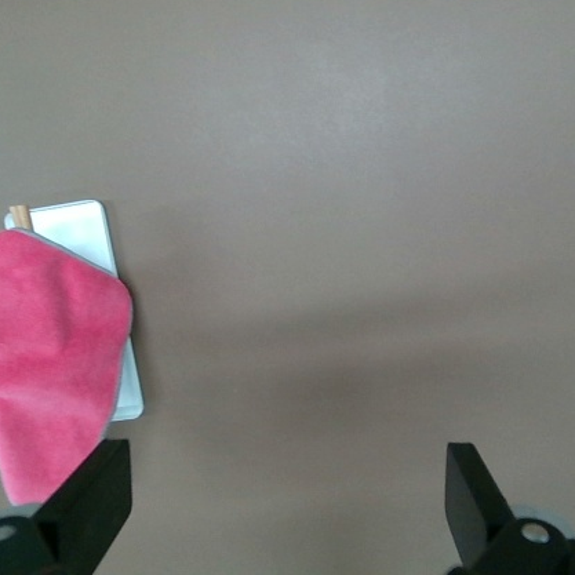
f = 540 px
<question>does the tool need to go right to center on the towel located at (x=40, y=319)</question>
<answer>No</answer>
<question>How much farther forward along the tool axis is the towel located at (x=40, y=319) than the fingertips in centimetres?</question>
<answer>29.4 centimeters</answer>
